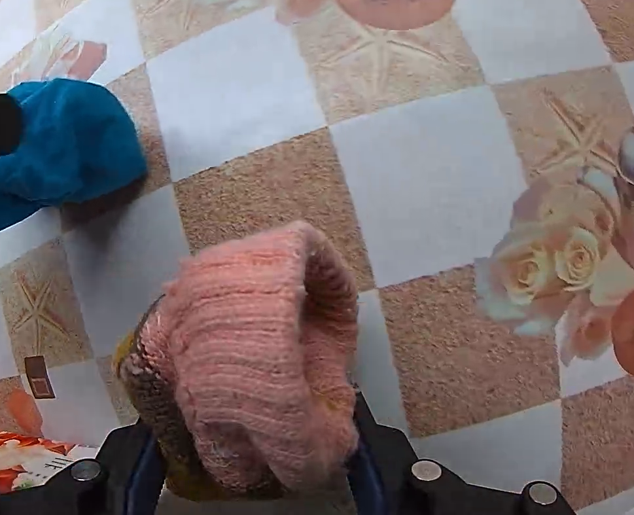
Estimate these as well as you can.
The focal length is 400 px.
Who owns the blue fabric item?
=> I can't tell who owns it from a photo.
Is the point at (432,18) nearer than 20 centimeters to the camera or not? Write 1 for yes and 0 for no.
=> 1
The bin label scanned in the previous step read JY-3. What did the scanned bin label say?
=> It said JY-3.
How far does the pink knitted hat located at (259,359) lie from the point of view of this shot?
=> ~7 centimeters
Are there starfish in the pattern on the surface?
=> Yes, there are.
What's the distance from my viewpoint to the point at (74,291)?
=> ~16 centimeters
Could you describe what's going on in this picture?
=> A pink ribbed knitted item is at the gripper's dark jaws, above a surface with a checkered pattern of white and sandy brown squares. The pattern also shows starfish and pale roses. A bundle of blue fabric is at the left edge.
